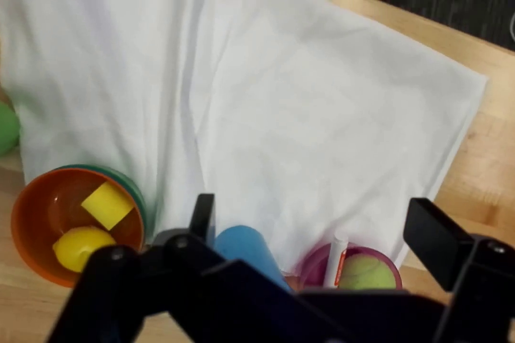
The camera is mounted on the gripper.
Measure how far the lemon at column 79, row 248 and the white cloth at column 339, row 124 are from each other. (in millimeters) Estimated: 302 mm.
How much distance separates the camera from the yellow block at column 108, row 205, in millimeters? I'd say 321 mm.
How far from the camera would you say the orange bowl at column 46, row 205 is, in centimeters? 34.1 cm.
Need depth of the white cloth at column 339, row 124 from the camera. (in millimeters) 407 mm, roughly.
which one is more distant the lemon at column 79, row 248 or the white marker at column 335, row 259 Looks like the white marker.
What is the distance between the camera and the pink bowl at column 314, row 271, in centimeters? 42.1 cm.
